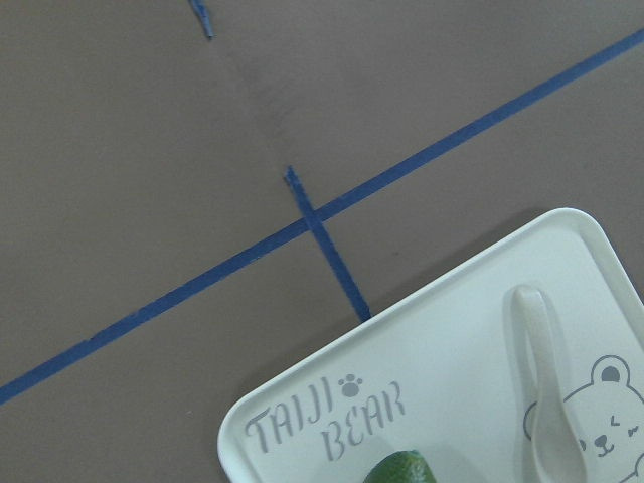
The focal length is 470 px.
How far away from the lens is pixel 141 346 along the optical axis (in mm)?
316

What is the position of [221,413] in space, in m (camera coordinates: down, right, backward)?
(0.115, -0.069, -0.320)

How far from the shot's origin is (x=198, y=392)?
0.32 m

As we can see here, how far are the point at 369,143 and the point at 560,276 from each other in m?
0.17

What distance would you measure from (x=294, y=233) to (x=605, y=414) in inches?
10.51

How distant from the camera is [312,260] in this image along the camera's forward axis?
33.2cm

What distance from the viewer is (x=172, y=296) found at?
319mm

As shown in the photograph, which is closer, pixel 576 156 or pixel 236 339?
pixel 236 339

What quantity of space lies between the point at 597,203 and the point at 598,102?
0.261ft

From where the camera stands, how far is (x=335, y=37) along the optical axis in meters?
0.34

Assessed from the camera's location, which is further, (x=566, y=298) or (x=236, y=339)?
(x=566, y=298)

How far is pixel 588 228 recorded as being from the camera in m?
0.35

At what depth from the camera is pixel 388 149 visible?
342mm

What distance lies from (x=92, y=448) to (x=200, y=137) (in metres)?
0.22

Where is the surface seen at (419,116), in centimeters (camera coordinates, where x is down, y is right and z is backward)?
(-9.4, 7.1, -34.5)

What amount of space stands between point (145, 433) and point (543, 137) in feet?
1.17

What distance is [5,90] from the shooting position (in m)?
0.31

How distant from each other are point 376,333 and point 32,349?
9.09 inches

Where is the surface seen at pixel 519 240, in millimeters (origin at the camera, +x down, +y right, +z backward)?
(-2, 146, -347)

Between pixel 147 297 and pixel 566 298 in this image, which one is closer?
pixel 147 297

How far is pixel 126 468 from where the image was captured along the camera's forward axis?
312 mm
